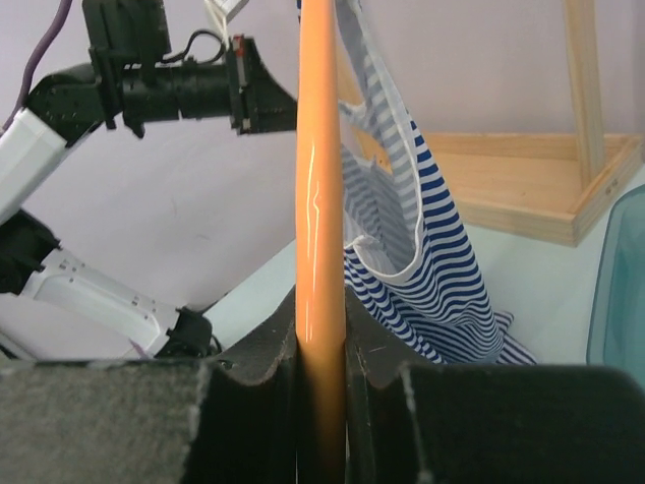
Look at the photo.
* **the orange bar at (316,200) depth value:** 99 mm
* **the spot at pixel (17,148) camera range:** 415 mm
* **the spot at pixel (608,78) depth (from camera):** 652 mm
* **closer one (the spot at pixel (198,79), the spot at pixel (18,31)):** The spot at pixel (198,79)
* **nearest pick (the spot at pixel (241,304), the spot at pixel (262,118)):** The spot at pixel (262,118)
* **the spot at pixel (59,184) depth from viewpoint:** 744 mm
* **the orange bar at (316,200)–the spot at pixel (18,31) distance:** 808 mm
